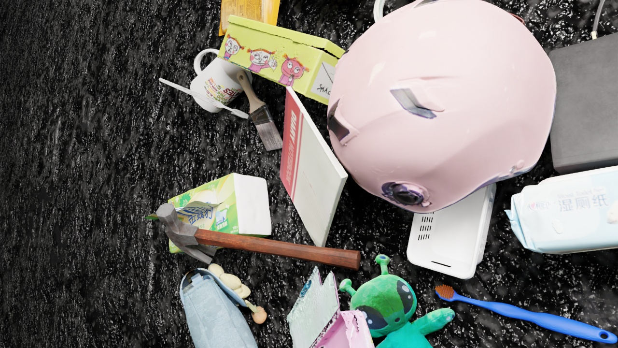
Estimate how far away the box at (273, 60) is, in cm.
67.6
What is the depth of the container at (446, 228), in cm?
51.6
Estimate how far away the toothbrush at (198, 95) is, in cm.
74.9
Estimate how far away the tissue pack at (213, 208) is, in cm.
74.8
